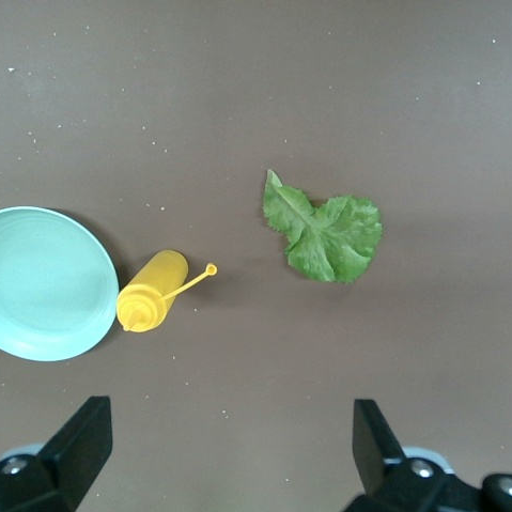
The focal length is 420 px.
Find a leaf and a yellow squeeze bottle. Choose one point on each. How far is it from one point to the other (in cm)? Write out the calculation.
Leaf: at (332, 237), depth ≈ 51.1 cm
Yellow squeeze bottle: at (145, 299), depth ≈ 37.7 cm
Gap across the image ≈ 20.3 cm
Depth gap = 51.1 − 37.7 = 13.4 cm
Straight-line distance = √(gap across the image² + depth gap²) = √(20.3² + 13.4²) = 24.3 cm
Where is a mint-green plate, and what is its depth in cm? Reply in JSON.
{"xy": [36, 282], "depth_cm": 52.0}
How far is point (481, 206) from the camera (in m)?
0.52
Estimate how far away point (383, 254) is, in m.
0.53
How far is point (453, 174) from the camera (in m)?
0.50
